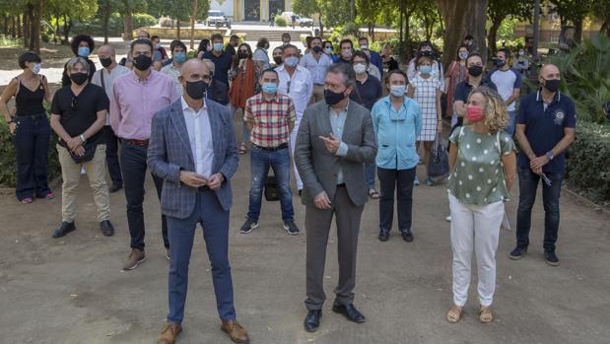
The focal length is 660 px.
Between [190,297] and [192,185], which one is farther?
[190,297]

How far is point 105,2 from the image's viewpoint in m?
46.1

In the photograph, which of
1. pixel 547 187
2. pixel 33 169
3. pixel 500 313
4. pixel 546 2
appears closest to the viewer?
pixel 500 313

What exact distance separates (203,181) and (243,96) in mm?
6364

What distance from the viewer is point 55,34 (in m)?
52.7

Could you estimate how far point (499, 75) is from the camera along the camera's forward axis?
9.14 metres

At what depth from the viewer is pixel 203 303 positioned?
16.9 feet

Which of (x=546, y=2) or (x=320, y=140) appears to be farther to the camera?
(x=546, y=2)

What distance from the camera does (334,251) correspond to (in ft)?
21.1

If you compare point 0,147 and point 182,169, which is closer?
point 182,169

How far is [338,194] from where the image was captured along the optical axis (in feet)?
15.1

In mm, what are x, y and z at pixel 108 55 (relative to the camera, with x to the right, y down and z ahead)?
(-2322, -1377, 7762)

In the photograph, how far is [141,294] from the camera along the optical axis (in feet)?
17.6

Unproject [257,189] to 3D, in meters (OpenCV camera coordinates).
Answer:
(-0.51, 0.19, 7.04)

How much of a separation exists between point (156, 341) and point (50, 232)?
306 cm

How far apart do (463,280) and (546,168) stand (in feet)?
5.46

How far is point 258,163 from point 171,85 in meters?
1.45

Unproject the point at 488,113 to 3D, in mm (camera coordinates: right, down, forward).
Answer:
(1289, -409, 4609)

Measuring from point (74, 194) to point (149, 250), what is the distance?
1089 mm

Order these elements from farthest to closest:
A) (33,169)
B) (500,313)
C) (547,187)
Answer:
(33,169)
(547,187)
(500,313)

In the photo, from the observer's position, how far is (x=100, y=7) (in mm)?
47000

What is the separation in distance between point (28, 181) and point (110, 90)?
5.07ft

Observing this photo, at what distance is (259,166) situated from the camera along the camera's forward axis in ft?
22.9
